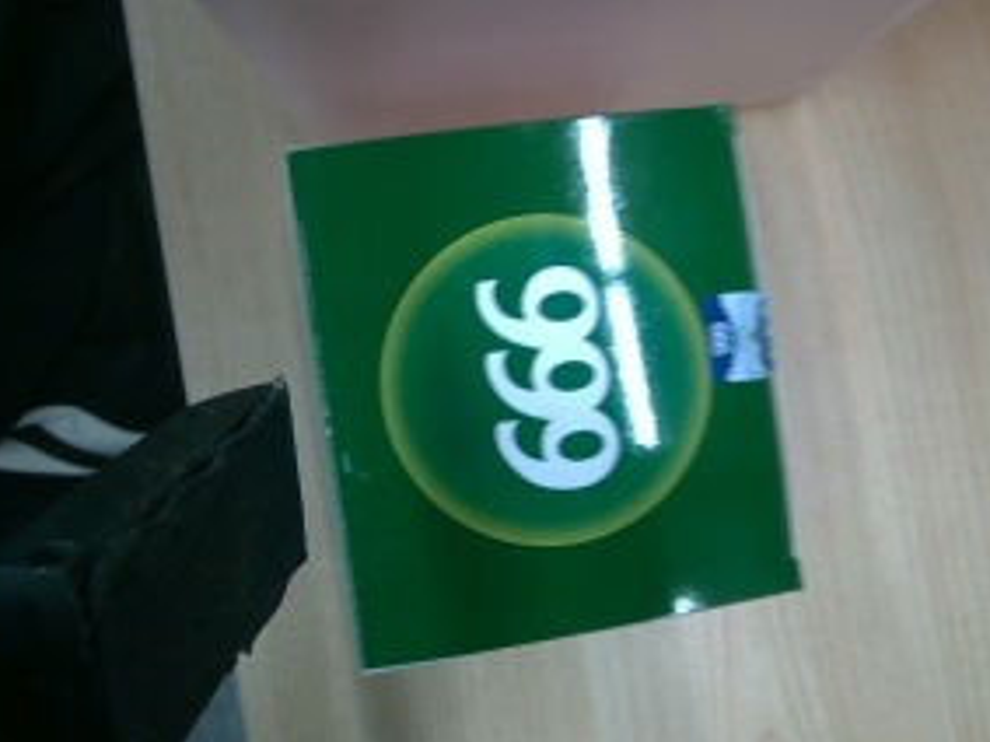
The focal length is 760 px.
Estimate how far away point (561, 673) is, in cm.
20.7
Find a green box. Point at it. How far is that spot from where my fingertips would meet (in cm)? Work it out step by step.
Where the fingertips would meet: pixel (650, 404), depth: about 11.2 cm
Green box: pixel (536, 302), depth: about 12.6 cm
Forward = object depth - fingertip depth = 12.6 - 11.2 = 1.4 cm
Right of the fingertips: about -1.8 cm
Down from the fingertips: about -1.6 cm
Distance = sqrt(forward^2 + right^2 + down^2) = sqrt(1.4^2 + (-1.8)^2 + (-1.6)^2) = 2.8 cm
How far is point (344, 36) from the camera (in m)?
0.140
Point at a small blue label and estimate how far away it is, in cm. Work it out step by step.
Pixel: (732, 309)
Edges: (733, 296), (741, 379)
Size in pixels = sqrt((741 - 733)^2 + (379 - 296)^2) = 83 px
Real size: about 1.4 cm
Depth = focal length * real size / size in pixels = 760 * 1.4 / 83 = 12.8 cm
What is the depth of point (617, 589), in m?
0.126
